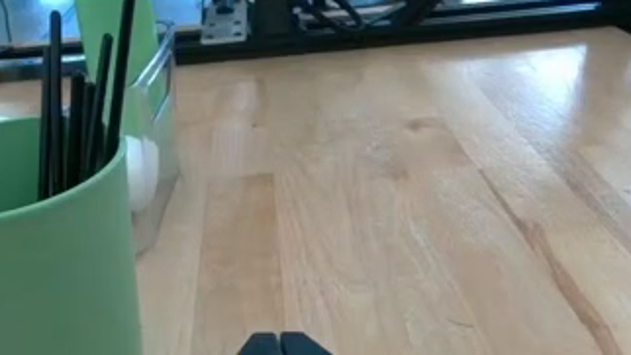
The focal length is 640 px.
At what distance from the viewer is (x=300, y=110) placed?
584 mm

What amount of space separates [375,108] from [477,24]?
0.24 meters

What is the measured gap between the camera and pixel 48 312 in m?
0.21

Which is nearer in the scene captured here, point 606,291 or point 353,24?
point 606,291

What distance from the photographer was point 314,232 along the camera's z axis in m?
0.40

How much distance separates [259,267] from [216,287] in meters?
0.03

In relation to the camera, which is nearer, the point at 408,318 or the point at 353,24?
the point at 408,318

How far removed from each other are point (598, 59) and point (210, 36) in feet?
1.33

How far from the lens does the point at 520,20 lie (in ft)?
2.47

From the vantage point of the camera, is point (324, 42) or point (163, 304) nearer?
point (163, 304)

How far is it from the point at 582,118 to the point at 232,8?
1.517ft

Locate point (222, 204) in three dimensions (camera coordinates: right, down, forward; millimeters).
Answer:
(-65, 19, 435)

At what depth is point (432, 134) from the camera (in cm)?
52.2

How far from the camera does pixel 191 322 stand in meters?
0.32

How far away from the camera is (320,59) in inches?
27.85

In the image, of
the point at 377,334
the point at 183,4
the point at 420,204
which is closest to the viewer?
the point at 377,334

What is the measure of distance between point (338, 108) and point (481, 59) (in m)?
0.18

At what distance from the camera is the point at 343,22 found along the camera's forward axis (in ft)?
2.53

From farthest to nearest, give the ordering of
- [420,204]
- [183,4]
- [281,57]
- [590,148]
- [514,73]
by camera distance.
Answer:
[183,4]
[281,57]
[514,73]
[590,148]
[420,204]

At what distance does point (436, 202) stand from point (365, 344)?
0.476 ft

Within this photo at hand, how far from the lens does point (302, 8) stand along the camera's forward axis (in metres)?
0.75

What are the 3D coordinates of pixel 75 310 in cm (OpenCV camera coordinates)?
(-8.7, 4.8, 21.6)

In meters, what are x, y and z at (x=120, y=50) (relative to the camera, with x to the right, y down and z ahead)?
(-0.070, -0.046, 0.225)
